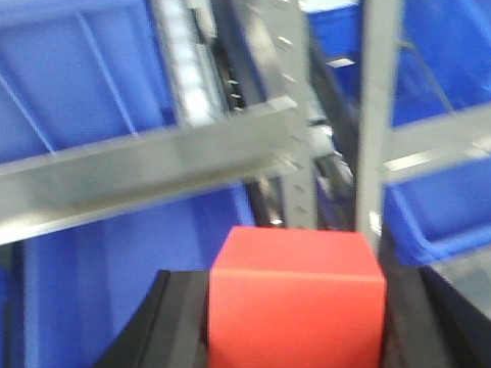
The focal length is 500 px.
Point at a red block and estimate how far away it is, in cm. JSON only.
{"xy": [296, 295], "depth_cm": 9.3}
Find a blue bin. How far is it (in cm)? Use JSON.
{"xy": [64, 70], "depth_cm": 39.7}
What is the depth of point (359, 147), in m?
0.64
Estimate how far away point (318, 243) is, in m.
0.11
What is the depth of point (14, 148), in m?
0.45
